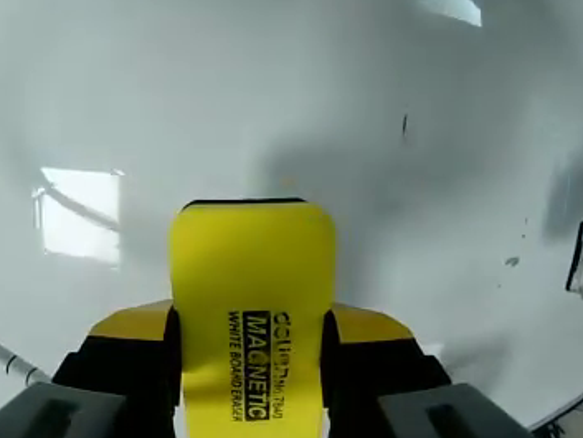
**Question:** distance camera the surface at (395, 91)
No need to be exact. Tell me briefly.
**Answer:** It's 0.18 meters away.

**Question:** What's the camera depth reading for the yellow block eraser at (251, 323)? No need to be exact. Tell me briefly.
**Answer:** That's 0.10 meters.

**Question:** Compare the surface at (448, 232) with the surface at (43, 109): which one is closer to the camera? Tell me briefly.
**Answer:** Should be the surface at (43, 109).

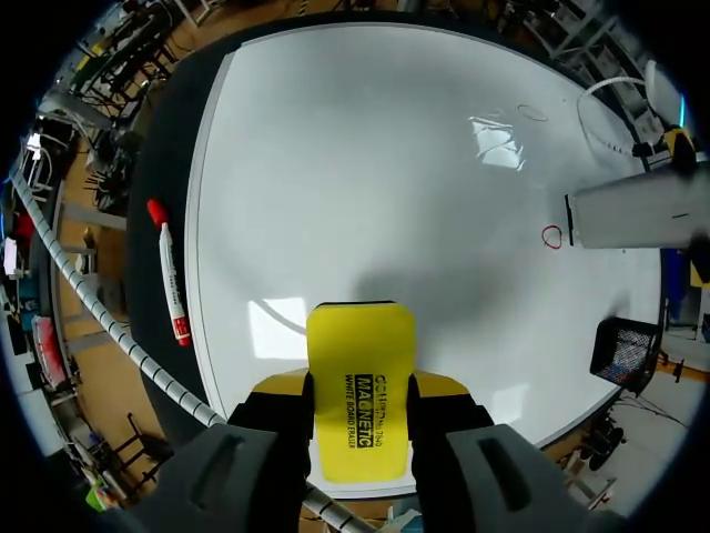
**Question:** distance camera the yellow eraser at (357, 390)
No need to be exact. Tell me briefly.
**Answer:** It's 0.09 meters away.

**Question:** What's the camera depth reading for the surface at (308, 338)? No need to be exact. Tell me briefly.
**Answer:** That's 0.09 meters.

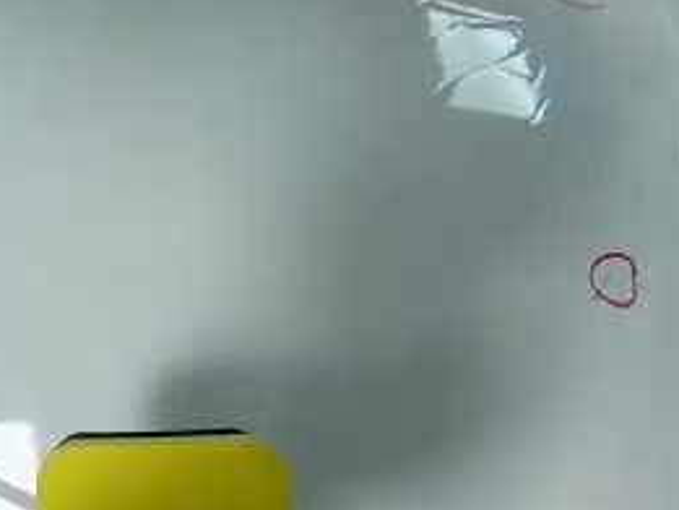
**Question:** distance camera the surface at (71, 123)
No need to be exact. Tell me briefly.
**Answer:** It's 0.17 meters away.

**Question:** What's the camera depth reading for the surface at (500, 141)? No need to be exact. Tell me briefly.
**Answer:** That's 0.22 meters.

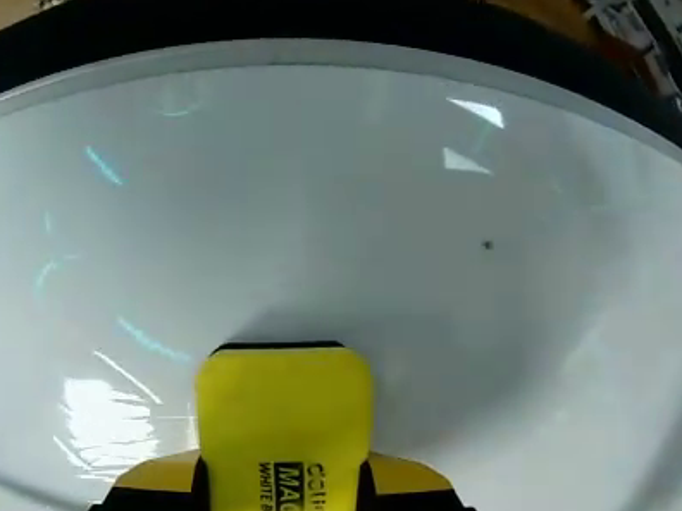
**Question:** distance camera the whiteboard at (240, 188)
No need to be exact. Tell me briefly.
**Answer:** It's 0.12 meters away.

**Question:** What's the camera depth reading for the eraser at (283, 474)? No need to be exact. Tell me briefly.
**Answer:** That's 0.08 meters.

